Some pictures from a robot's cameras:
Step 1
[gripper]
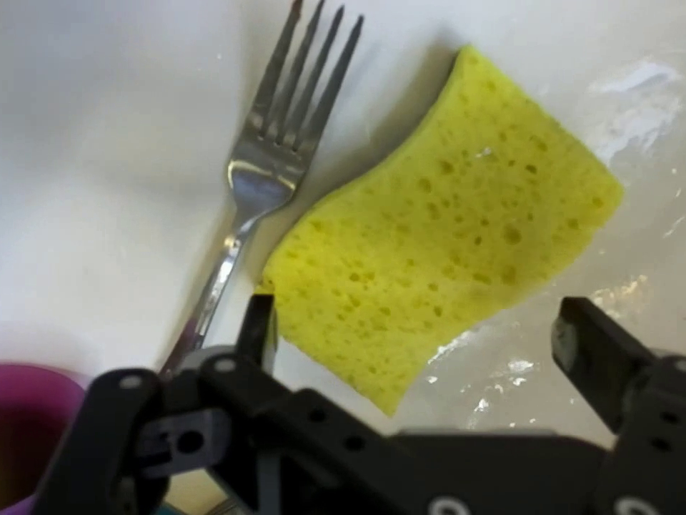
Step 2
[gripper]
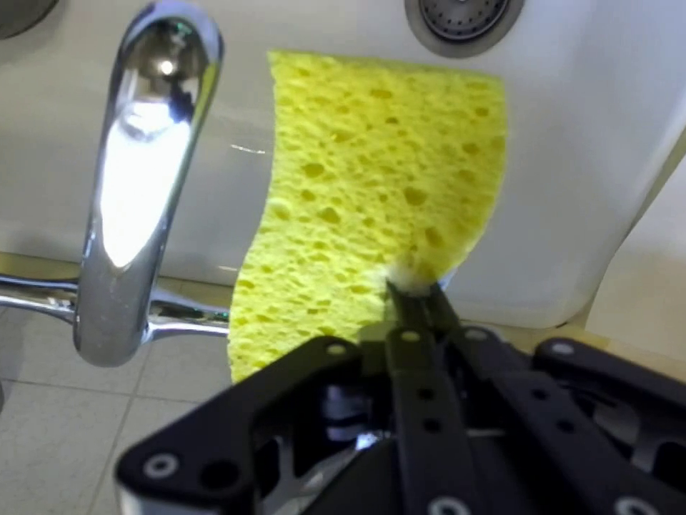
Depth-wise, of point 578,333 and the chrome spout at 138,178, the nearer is the chrome spout at 138,178.
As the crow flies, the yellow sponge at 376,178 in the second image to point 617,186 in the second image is 36.7 cm.
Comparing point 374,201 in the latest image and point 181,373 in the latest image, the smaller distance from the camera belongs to point 374,201 in the latest image.
